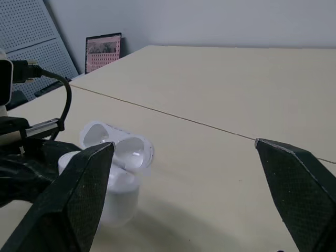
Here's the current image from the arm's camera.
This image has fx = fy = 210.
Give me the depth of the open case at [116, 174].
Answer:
10cm
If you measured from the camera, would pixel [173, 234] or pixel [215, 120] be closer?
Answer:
pixel [173, 234]
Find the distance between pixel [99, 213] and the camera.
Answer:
8cm
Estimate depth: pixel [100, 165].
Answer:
8cm
